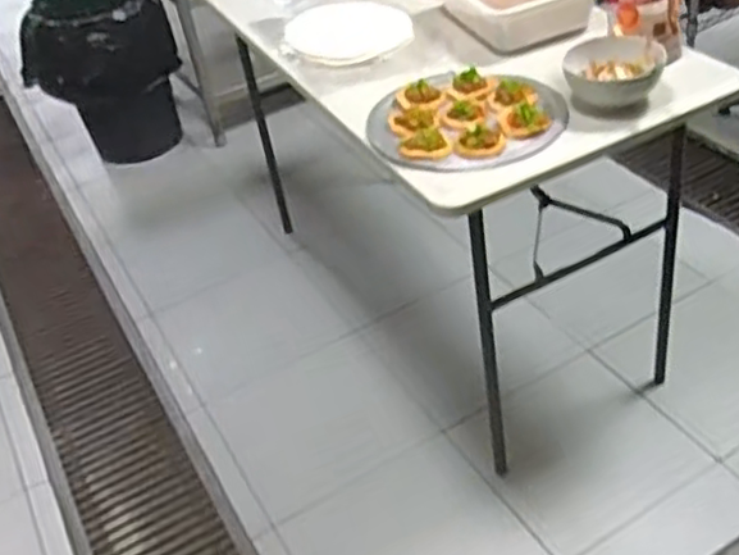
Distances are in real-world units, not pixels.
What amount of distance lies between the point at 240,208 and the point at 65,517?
1275 millimetres

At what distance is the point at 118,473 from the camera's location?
2.13 metres

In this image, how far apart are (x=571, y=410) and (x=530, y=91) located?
80.5cm

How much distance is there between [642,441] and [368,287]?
881 millimetres

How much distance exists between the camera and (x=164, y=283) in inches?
101.90

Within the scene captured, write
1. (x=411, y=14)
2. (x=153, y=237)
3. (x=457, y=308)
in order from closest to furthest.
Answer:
(x=411, y=14) < (x=457, y=308) < (x=153, y=237)

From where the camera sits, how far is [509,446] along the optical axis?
72.13 inches

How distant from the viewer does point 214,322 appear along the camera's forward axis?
94.64 inches

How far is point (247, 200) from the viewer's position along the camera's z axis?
9.552ft

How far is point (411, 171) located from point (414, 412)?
0.82m

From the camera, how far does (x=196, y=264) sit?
8.723 ft

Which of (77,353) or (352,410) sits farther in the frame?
(77,353)

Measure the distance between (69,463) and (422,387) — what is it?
2.984 feet

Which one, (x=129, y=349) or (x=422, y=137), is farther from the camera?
(x=129, y=349)

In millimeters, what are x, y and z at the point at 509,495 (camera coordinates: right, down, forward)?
(296, 461, 1745)

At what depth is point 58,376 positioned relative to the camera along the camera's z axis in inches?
94.15

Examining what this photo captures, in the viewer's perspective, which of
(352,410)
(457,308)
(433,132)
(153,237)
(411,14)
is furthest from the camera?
(153,237)

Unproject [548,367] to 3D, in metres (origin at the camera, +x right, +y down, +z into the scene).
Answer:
(0.451, 0.225, 2.069)

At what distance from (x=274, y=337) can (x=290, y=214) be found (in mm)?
523

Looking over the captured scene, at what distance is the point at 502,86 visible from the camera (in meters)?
1.43

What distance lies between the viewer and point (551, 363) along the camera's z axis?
2.07 metres

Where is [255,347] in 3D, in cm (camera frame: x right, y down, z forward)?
(-30.3, 18.9, 227.8)

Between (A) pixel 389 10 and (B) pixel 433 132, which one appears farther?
(A) pixel 389 10
